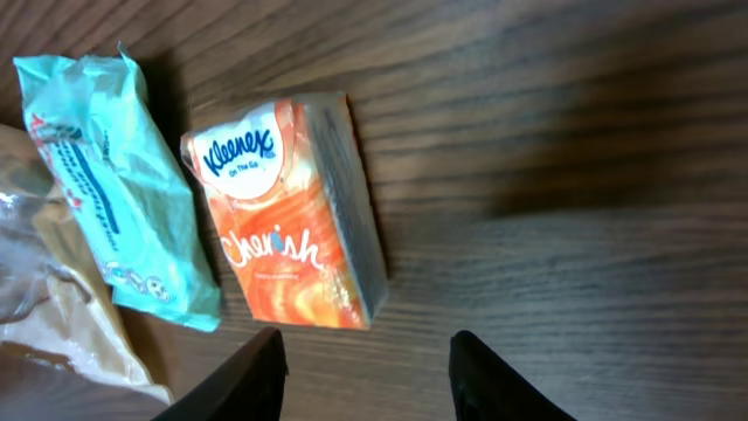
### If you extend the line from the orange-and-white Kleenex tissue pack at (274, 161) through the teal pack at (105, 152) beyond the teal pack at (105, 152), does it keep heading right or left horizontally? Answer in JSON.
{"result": "left"}

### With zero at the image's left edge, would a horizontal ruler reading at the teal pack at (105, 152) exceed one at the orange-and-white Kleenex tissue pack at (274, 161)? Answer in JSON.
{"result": "no"}

